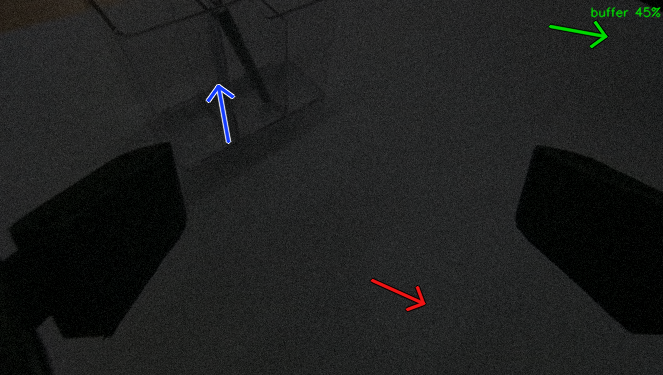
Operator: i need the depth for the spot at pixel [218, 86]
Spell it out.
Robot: One hundred eighty-eight millimetres.
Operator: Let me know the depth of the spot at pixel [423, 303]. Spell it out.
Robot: One hundred ninety-four millimetres.
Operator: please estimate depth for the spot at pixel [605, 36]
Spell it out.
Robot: Three hundred seventy-two millimetres.
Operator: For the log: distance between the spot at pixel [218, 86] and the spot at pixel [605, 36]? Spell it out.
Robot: Four hundred twenty-six millimetres.
